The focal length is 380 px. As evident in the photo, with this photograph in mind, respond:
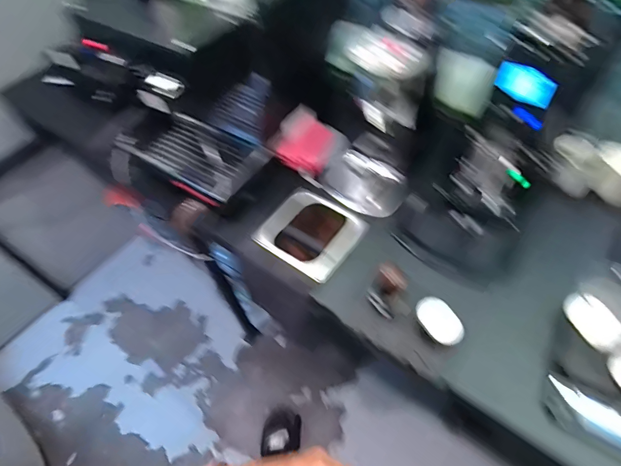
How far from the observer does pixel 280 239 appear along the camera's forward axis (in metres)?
0.819

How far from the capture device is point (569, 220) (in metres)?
0.734

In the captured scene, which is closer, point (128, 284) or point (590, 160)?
point (590, 160)

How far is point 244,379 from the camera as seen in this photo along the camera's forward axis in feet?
5.229

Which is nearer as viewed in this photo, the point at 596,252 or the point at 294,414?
the point at 596,252

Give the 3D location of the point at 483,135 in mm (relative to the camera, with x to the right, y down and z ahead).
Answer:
(307, -173, 683)

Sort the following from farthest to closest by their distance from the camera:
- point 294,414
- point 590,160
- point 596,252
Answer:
point 294,414 > point 590,160 > point 596,252

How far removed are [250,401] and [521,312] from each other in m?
1.224

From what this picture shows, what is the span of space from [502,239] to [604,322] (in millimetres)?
234

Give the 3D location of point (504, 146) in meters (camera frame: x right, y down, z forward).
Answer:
(0.329, -0.147, 0.652)

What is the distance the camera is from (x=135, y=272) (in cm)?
189.7

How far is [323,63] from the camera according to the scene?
92.3 cm

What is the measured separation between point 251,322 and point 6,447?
1193mm

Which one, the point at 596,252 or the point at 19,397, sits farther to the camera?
the point at 19,397

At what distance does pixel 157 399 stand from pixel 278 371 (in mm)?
500

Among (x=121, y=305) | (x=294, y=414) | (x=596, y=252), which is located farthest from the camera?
(x=121, y=305)

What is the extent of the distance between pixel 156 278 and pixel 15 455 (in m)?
0.935

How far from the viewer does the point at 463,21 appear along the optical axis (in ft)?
2.267

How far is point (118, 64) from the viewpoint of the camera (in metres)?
0.630

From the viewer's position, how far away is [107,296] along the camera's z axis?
183.8cm

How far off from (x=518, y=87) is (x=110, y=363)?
176.1 cm

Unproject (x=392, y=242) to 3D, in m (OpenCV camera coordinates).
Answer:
(0.166, 0.020, 0.783)

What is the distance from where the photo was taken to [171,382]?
1627 mm
